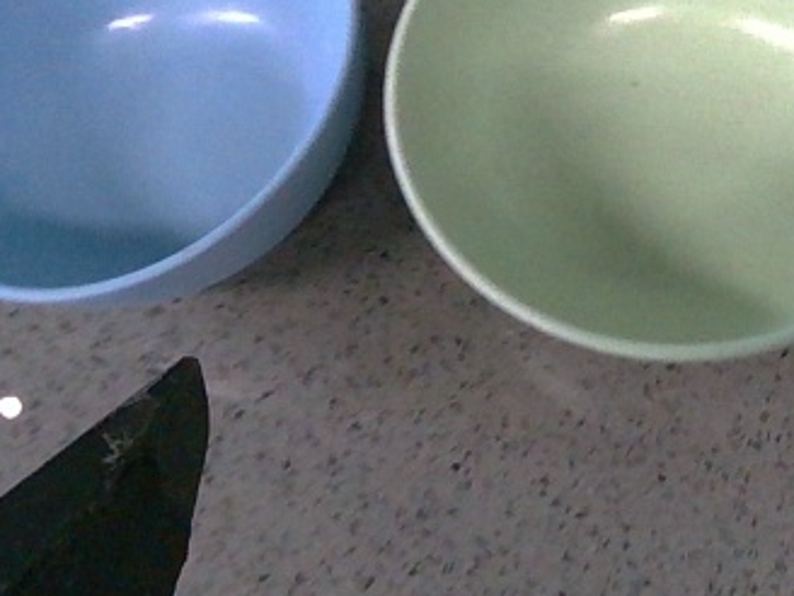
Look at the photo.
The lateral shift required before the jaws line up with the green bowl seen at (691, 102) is 44 millimetres to the right.
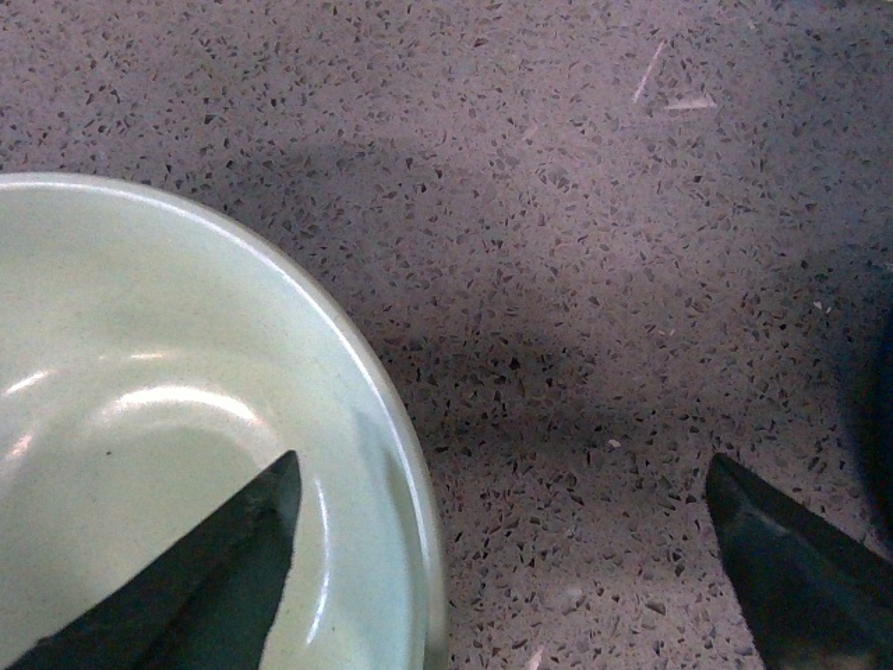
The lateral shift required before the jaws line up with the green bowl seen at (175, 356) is 71 millimetres to the left.
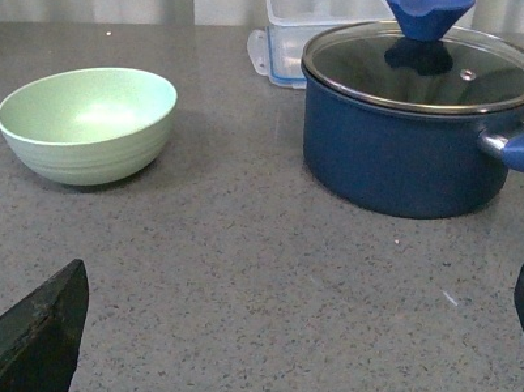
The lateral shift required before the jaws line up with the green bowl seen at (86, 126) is 150 millimetres to the left.
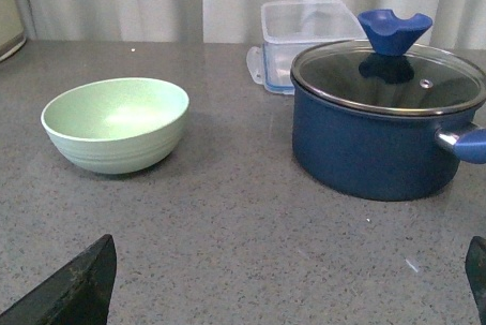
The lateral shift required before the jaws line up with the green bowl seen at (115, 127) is 150 millimetres to the left.
